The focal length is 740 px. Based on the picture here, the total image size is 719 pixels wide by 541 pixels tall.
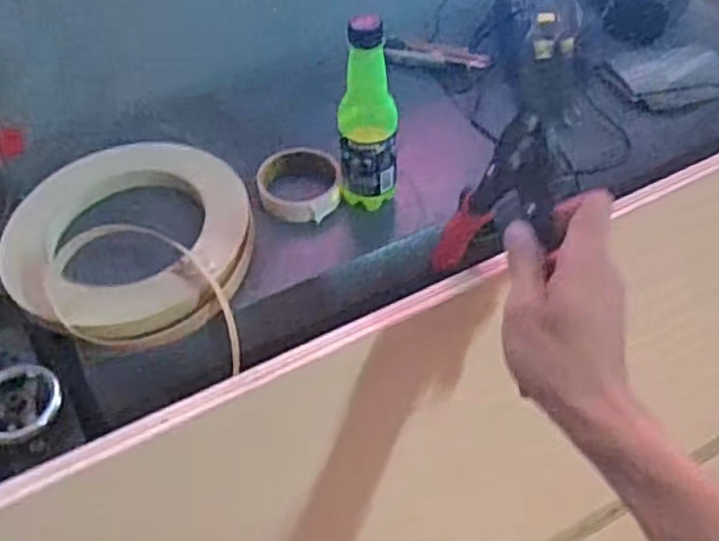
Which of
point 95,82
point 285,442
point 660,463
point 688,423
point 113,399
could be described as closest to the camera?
point 660,463

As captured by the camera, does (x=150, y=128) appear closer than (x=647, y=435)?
No

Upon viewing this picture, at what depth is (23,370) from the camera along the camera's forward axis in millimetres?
632

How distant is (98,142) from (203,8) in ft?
0.865

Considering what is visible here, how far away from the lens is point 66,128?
1.085 metres

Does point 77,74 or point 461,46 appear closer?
point 461,46

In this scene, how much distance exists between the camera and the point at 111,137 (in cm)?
112.3

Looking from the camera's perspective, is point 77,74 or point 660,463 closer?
point 660,463

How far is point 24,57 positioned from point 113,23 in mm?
138

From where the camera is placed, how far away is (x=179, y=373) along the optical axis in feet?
2.155

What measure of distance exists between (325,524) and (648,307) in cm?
97.3

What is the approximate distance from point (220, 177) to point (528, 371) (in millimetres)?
448

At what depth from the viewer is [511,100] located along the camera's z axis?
87.2 cm

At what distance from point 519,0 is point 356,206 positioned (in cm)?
35.4

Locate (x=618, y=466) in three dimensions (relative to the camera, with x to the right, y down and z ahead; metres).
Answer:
(0.137, 0.104, 0.388)

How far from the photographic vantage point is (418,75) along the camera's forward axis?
913mm

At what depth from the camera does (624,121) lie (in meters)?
0.852

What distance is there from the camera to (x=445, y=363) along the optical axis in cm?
58.4

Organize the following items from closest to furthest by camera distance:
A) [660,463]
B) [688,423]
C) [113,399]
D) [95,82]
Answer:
[660,463], [113,399], [95,82], [688,423]

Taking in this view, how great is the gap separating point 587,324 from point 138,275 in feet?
1.378

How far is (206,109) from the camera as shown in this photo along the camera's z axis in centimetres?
119.6

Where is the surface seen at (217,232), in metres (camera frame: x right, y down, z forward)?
(-0.135, -0.036, 0.712)

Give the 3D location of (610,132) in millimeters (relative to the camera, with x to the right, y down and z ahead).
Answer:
(289, -159, 851)
